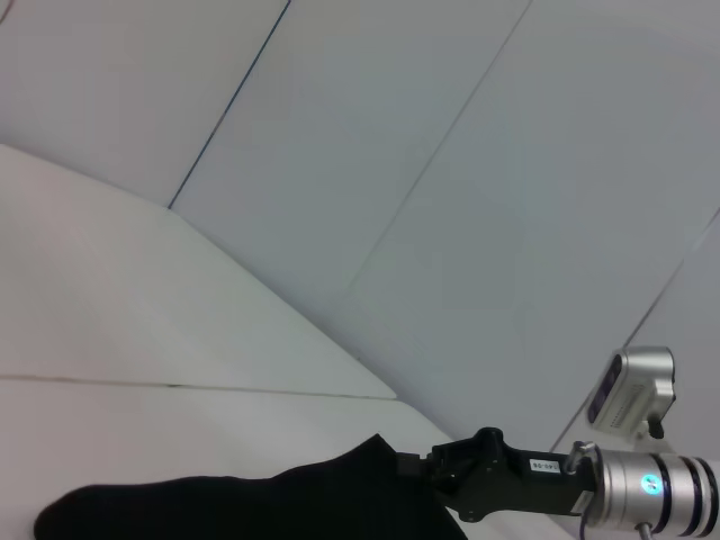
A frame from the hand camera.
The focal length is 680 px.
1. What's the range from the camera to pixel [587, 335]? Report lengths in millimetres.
872 mm
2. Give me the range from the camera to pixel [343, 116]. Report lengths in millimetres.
1074 mm
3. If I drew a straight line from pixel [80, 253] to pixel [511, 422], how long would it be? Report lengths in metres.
0.56 m
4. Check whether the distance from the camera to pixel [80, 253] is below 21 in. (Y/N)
N
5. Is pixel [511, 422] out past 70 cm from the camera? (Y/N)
Y
